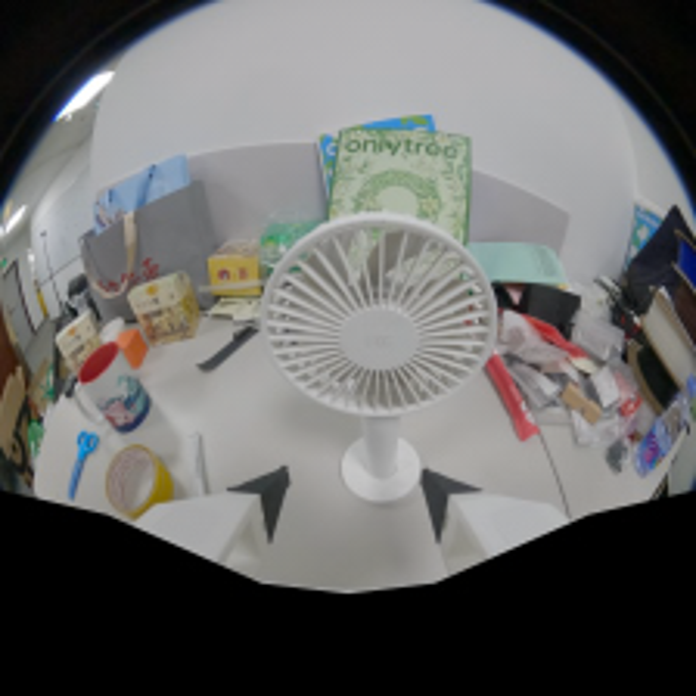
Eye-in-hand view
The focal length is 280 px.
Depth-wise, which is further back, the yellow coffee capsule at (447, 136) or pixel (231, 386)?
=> yellow coffee capsule not visible
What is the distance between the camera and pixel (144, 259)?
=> 34.5 centimeters
